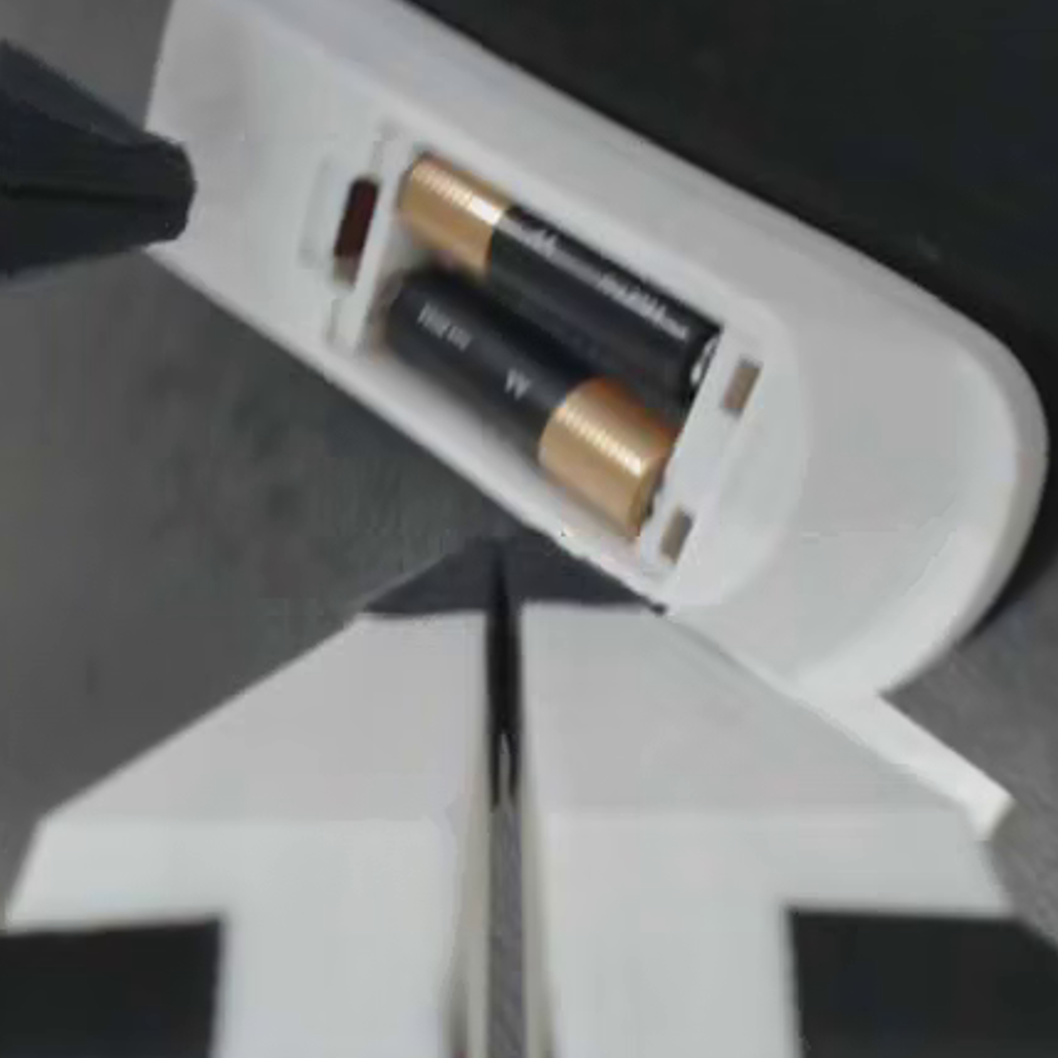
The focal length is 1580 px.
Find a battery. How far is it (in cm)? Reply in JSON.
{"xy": [594, 438], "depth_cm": 18.4}
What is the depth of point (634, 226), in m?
0.176
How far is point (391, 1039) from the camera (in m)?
0.058
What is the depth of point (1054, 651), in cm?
18.0
